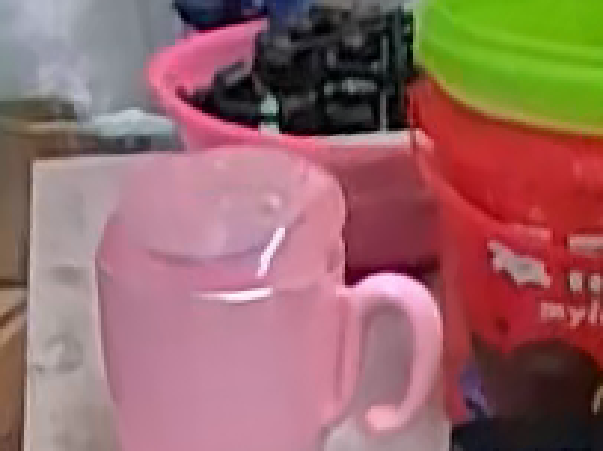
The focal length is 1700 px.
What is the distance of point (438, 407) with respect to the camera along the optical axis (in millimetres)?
581

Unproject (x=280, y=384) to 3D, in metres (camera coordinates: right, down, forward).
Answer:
(-0.007, 0.052, 0.556)

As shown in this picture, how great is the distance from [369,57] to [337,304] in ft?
0.696

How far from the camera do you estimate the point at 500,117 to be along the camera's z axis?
53.8 cm

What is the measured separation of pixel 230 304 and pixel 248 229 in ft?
0.094

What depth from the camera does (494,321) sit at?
1.860ft

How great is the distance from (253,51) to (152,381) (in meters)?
0.265

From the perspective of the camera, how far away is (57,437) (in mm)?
615

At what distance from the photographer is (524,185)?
0.533 meters

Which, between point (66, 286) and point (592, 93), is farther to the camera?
point (66, 286)

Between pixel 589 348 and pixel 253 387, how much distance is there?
0.364 ft

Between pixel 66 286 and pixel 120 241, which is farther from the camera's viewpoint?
pixel 66 286

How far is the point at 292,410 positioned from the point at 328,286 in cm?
5.4

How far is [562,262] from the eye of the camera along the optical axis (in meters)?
0.547

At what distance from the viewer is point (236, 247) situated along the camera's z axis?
21.36 inches

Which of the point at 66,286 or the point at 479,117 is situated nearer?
the point at 479,117

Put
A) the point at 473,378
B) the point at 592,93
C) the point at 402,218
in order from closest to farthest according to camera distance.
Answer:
the point at 592,93
the point at 473,378
the point at 402,218

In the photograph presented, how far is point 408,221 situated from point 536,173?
164 millimetres

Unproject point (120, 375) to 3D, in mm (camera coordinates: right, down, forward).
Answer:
(-58, 49, 560)

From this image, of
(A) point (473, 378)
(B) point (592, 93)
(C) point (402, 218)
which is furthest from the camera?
(C) point (402, 218)

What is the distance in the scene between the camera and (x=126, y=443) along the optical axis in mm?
579

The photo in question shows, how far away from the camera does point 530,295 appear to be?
55.8 centimetres

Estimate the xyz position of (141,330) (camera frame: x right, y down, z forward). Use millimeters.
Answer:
(-50, 33, 547)
